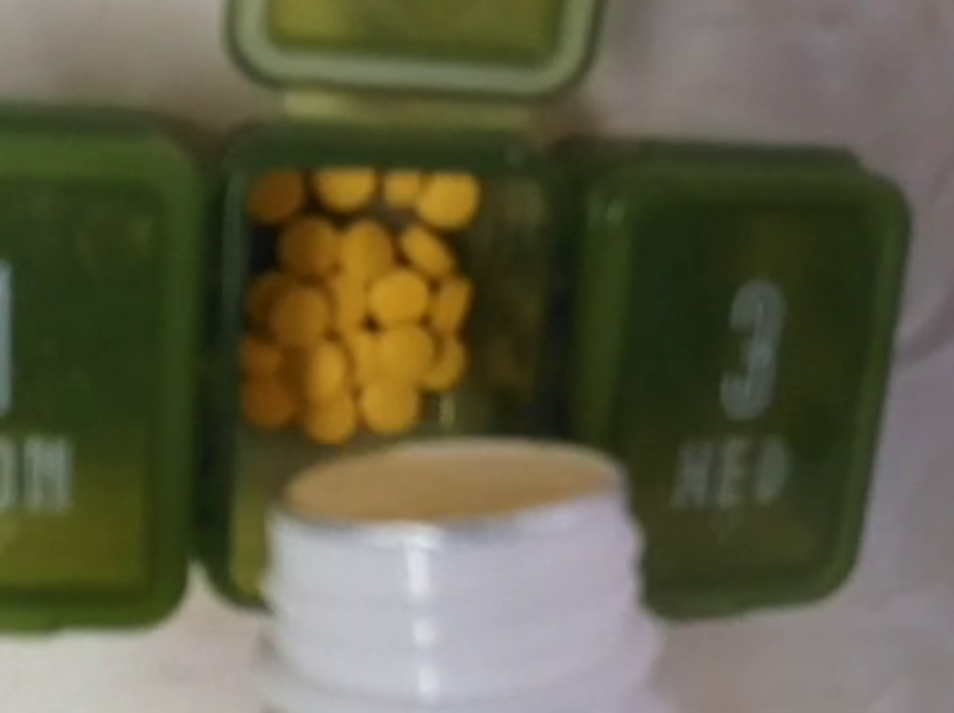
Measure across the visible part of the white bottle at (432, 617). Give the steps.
Actual size: about 2.3 cm
Endpoints: (275, 617), (647, 617)
Apparent size = 647 - 275 = 372 px
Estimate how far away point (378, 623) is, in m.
0.072
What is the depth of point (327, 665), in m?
0.073
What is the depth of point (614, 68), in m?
0.125
